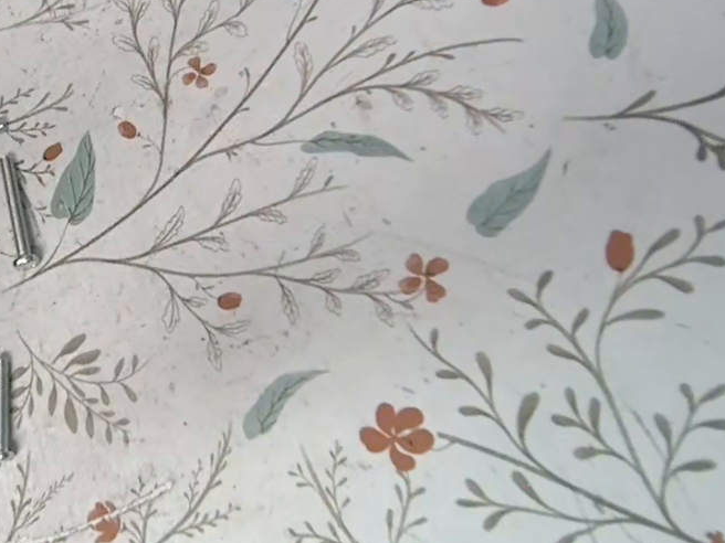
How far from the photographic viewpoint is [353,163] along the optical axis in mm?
263

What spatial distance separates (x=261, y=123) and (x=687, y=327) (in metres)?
0.14

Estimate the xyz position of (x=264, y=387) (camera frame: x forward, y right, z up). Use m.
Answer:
(0.253, -0.034, -0.035)

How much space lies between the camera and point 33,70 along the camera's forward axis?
0.27m

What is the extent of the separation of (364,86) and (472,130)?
38mm

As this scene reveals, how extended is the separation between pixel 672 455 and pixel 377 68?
0.14m

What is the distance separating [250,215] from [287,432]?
0.07 meters

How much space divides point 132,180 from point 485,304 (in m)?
0.13

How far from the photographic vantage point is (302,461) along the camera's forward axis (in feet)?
0.82

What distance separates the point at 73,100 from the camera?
26.9 cm

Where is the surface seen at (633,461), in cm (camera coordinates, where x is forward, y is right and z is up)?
(24.9, 7.1, -4.8)

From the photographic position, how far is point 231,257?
0.848 feet

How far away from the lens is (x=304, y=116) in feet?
0.87

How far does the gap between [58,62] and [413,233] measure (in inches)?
5.86

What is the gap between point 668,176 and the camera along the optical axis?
0.26 m

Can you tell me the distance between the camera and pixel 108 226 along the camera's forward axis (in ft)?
0.86

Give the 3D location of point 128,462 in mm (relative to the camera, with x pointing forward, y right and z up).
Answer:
(250, -80, -61)

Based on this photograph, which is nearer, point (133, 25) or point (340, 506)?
point (340, 506)

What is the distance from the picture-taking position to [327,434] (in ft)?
0.82
